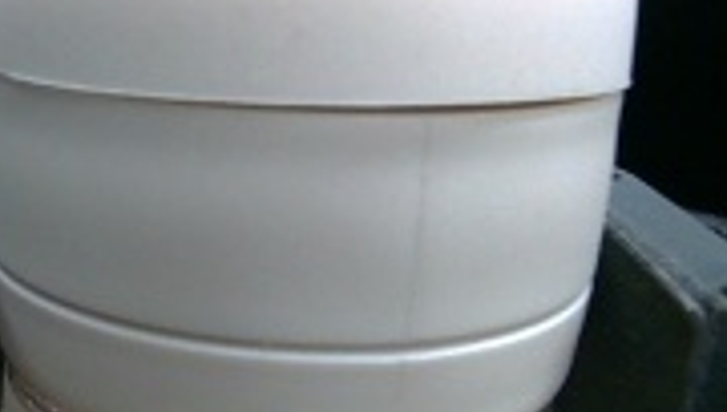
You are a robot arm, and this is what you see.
### What depth would a depth sensor at the camera report for the spot at pixel (458, 191)? Answer in cm.
6.3cm

### Say the depth of the jar at (292, 284). Answer in cm.
6.1cm

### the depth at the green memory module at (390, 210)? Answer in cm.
Green memory module not visible

